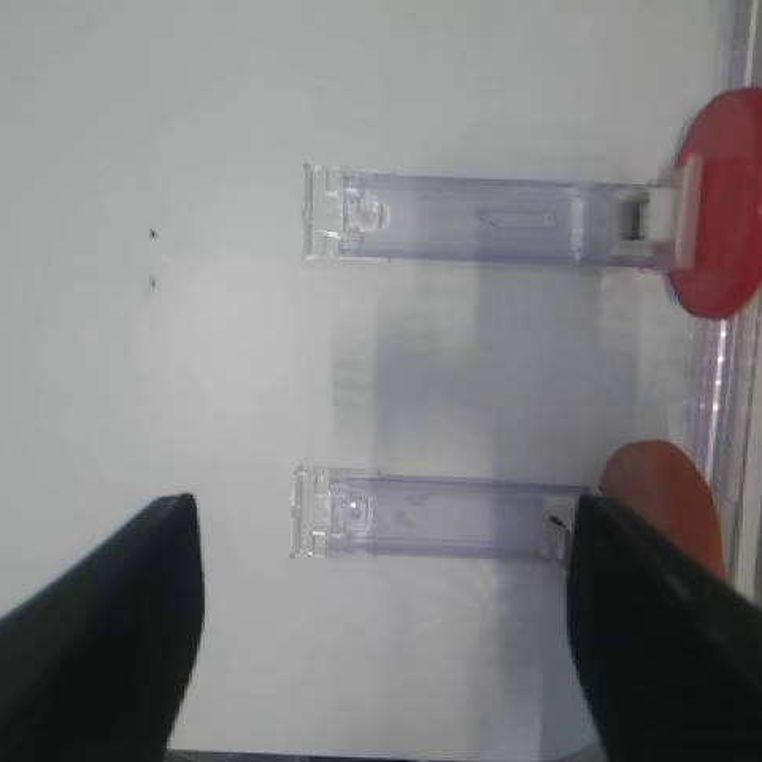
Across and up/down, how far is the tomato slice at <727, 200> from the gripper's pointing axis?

Right: 11.6 centimetres / up: 2.0 centimetres.

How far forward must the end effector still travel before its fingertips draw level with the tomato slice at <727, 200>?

15.6 centimetres.

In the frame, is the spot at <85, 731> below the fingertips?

Yes.

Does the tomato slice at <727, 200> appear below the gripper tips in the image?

No.

